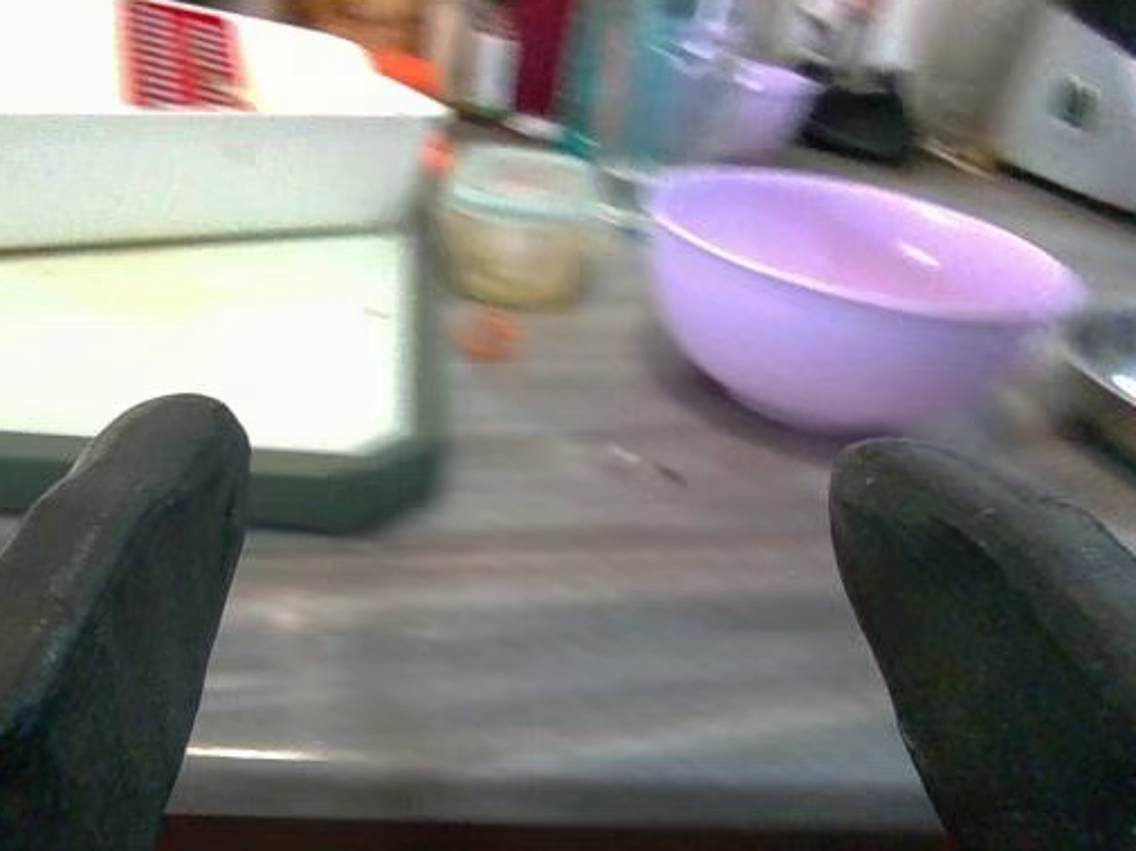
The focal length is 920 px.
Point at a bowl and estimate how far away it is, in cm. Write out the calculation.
Location: (847, 308)
Endpoints: (651, 263), (1027, 352)
Size in the image = √((1027 - 651)² + (352 - 263)²) = 386 px
Physical size ≈ 11.4 cm
Depth = focal length · physical size / size in the image = 920 · 11.4 / 386 = 27.2 cm
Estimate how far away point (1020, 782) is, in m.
0.069
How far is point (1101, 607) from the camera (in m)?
0.065
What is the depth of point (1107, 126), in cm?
63.0
